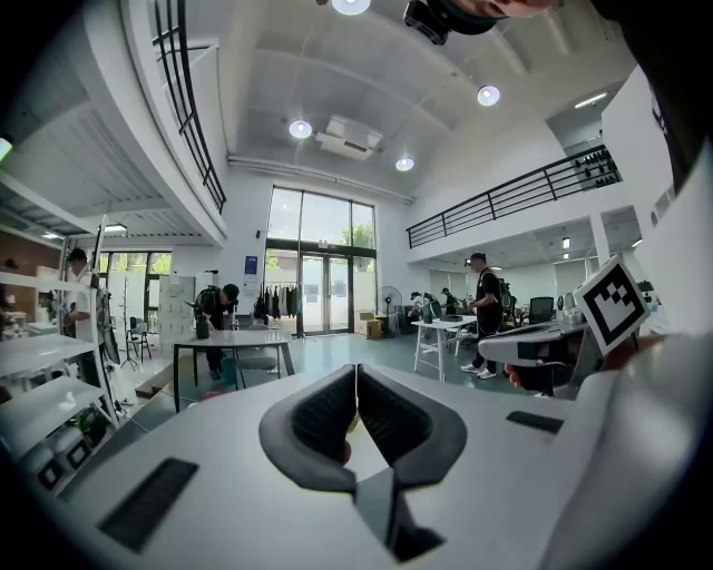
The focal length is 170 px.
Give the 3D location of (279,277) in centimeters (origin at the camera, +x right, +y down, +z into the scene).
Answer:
(-200.4, -7.2, 429.8)

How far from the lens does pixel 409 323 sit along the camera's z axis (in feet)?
16.048

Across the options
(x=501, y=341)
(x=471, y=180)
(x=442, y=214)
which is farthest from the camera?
(x=442, y=214)

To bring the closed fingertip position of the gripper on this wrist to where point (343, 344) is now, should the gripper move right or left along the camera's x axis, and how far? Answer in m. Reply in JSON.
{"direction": "left", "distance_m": 0.264}

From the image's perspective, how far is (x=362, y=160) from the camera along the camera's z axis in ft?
15.096

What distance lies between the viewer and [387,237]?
557.7 centimetres

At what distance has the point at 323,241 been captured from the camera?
16.277ft

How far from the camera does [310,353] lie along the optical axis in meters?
3.249

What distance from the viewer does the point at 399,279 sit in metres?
5.513

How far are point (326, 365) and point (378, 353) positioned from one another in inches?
44.44

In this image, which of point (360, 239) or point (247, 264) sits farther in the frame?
point (360, 239)

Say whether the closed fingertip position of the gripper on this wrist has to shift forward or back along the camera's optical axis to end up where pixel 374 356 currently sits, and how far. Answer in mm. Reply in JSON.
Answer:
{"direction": "forward", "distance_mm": 2999}

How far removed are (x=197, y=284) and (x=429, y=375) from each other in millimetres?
4875

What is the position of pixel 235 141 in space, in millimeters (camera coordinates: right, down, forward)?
(-2964, -3476, 2988)

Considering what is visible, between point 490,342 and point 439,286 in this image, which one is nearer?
point 490,342

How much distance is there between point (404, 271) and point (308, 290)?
3258 millimetres

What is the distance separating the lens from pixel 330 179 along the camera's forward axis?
4764 millimetres

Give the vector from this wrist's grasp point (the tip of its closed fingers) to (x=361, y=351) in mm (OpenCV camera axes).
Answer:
(147, 1459, 3333)

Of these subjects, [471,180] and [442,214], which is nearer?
[471,180]

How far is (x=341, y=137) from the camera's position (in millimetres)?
3678

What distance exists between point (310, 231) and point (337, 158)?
99.83 inches

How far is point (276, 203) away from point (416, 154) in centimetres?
472.3

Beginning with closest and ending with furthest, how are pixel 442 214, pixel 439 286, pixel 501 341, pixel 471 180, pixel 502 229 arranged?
pixel 501 341 < pixel 502 229 < pixel 471 180 < pixel 442 214 < pixel 439 286

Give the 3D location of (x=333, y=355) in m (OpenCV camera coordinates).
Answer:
(-0.408, 1.499, 3.183)

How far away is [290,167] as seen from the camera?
158.91 inches

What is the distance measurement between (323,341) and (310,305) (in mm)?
1083

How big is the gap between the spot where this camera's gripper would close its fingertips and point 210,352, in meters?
2.812
